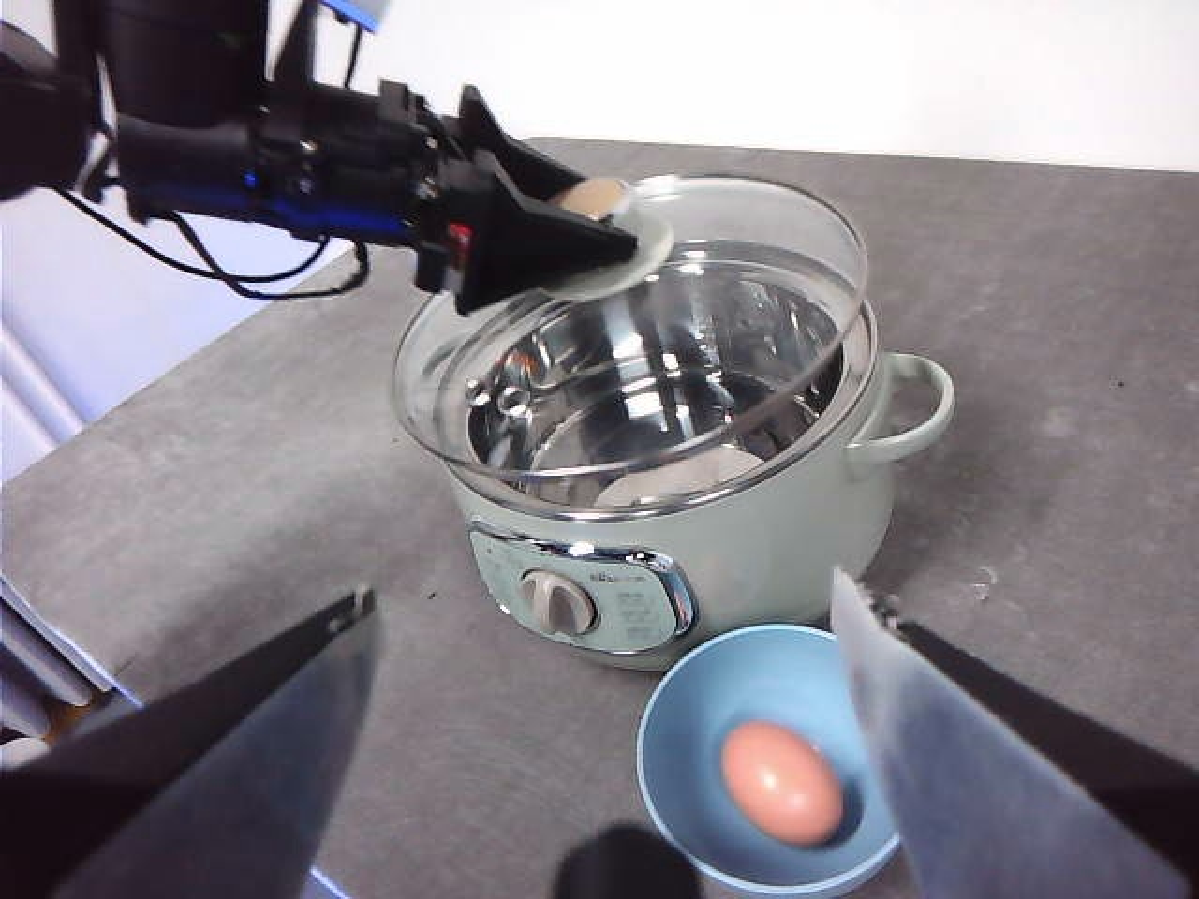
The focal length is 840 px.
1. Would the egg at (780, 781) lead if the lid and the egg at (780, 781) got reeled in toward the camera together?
yes
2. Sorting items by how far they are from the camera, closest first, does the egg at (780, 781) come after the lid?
no
